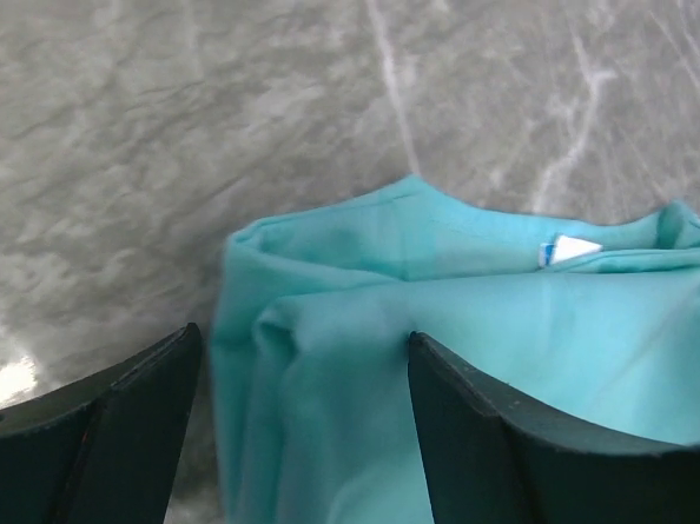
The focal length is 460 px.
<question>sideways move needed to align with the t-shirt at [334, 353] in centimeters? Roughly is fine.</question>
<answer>right: 1</answer>
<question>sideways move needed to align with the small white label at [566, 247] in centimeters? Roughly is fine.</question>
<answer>right: 12</answer>
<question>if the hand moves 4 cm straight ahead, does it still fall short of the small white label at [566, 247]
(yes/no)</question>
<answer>yes</answer>
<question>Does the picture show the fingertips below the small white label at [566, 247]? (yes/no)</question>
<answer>yes</answer>
